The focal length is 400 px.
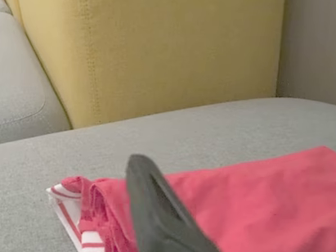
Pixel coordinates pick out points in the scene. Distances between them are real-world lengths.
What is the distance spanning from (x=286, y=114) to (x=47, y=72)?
1.802ft

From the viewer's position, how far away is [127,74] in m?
0.574

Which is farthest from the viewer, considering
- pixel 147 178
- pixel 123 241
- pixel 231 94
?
pixel 231 94

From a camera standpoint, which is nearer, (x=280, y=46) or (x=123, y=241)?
(x=123, y=241)

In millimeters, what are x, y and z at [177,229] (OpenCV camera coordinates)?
(2, 21, 86)

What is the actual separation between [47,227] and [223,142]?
202 mm

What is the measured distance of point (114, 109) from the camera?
596mm

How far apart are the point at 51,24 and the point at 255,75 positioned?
1.075ft

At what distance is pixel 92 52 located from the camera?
1.832 ft

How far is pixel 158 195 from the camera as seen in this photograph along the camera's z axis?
95mm

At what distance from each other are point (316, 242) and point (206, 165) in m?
0.143

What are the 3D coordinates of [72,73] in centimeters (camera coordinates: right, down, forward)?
(-14.3, -8.0, 61.0)

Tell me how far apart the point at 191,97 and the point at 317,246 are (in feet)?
1.294

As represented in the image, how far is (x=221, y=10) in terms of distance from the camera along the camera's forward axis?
0.587 metres

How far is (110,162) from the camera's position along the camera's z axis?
382 mm

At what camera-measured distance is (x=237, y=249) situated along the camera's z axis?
239 millimetres

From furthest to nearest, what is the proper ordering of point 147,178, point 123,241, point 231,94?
1. point 231,94
2. point 123,241
3. point 147,178

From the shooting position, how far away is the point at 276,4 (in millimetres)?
624

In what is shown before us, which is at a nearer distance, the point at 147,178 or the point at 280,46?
the point at 147,178

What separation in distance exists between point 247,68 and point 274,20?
0.235 ft

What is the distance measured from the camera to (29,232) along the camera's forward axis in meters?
0.282

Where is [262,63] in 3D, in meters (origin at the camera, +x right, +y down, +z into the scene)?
(0.128, -0.090, 0.652)
